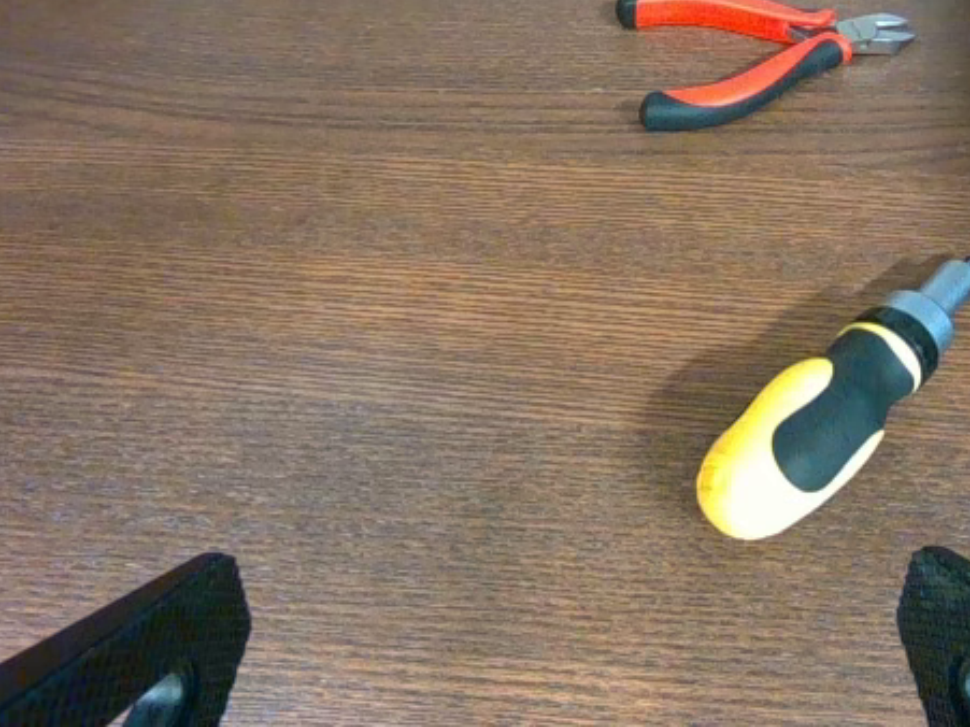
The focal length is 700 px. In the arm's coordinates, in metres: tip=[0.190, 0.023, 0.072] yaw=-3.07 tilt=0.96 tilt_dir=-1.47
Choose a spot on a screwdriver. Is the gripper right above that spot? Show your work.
Screwdriver: pixel (803, 437)
Where the gripper would land: (585, 650)
Error right in the picture ≈ 0.051 m
Error up in the picture ≈ 0.043 m
Picture right, in the arm's axes = (cos(yaw), sin(yaw)) = (cos(-3.07), sin(-3.07)) = (-0.997, -0.072)
Picture up, in the arm's axes = (-sin(yaw), cos(yaw)) = (0.072, -0.997)
Move = error right × picture right + error up × picture up = 0.051 × (-0.997, -0.072) + 0.043 × (0.072, -0.997) = (-0.048, -0.047) m
Target = tip + move = (0.190, 0.023) + (-0.048, -0.047) = (0.142, -0.024) m
Distance to move = √((-0.048)² + (-0.047)²) = 0.067 m
Lined up (within 0.02 m)? 0.067 ≥ 0.02, so no
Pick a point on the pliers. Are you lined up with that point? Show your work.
Pliers: pixel (826, 39)
Where the gripper would land: (585, 650)
Error right in the picture ≈ 0.087 m
Error up in the picture ≈ 0.202 m
Picture right, in the arm's axes = (cos(yaw), sin(yaw)) = (cos(-3.07), sin(-3.07)) = (-0.997, -0.072)
Picture up, in the arm's axes = (-sin(yaw), cos(yaw)) = (0.072, -0.997)
Move = error right × picture right + error up × picture up = 0.087 × (-0.997, -0.072) + 0.202 × (0.072, -0.997) = (-0.072, -0.208) m
Target = tip + move = (0.190, 0.023) + (-0.072, -0.208) = (0.118, -0.185) m
Distance to move = √((-0.072)² + (-0.208)²) = 0.220 m
Lined up (within 0.02 m)? 0.220 ≥ 0.02, so no
